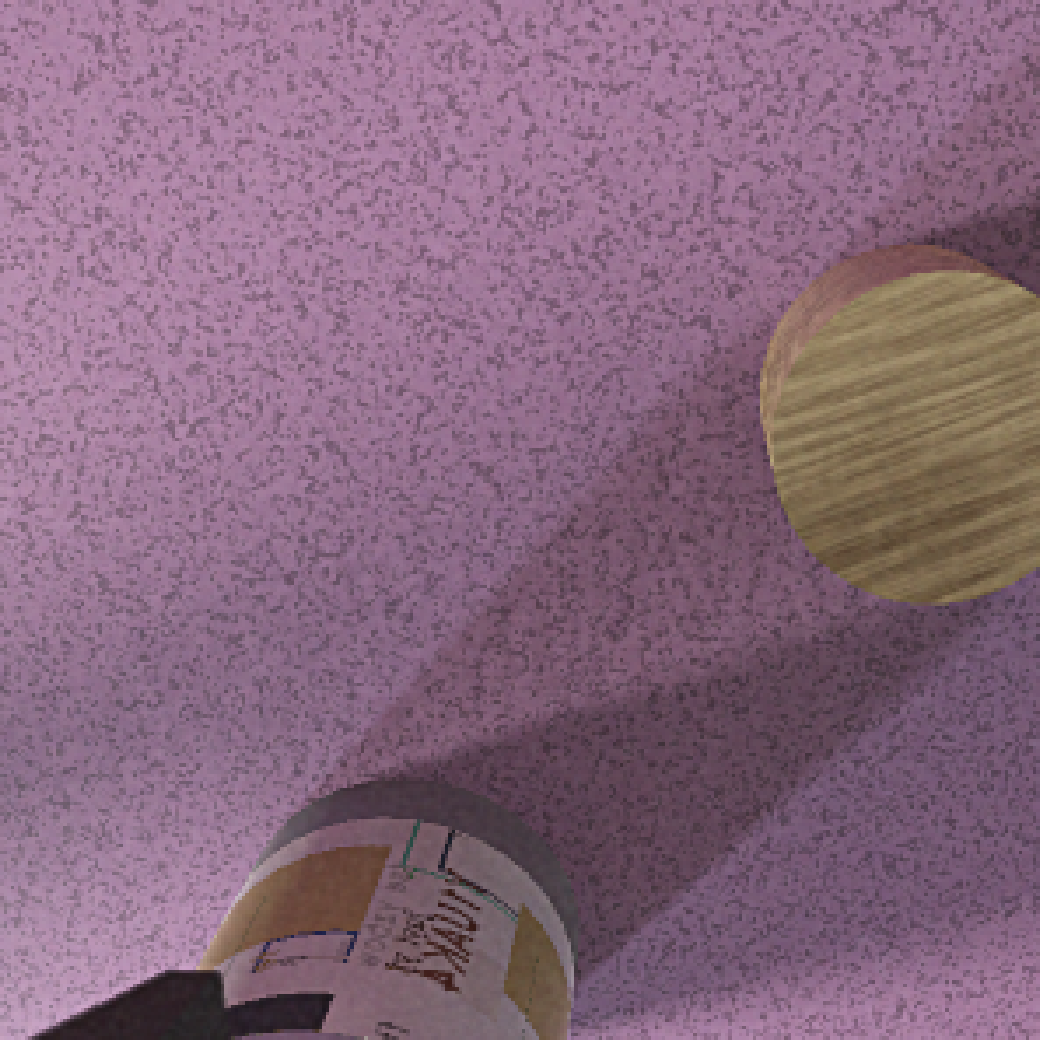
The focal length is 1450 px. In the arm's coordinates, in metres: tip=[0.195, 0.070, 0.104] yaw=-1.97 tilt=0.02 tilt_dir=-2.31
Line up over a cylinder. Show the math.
Cylinder: at (929, 425)
Going straight down, the gripper lands at: (694, 513)
Gap right in the picture ≈ 0.032 m
Gap up in the picture ≈ 0.022 m
Picture right, in the arm's axes = (cos(yaw), sin(yaw)) = (cos(-1.97), sin(-1.97)) = (-0.389, -0.921)
Picture up, in the arm's axes = (-sin(yaw), cos(yaw)) = (0.921, -0.389)
Move = gap right · picture right + gap up · picture up = 0.032 · (-0.389, -0.921) + 0.022 · (0.921, -0.389) = (0.008, -0.038) m
Target = tip + move = (0.195, 0.070) + (0.008, -0.038) = (0.203, 0.032) m
Distance to move = √(0.008² + (-0.038)²) = 0.039 m
Lined up before the move (within 0.02 m)? 0.039 ≥ 0.02, so no
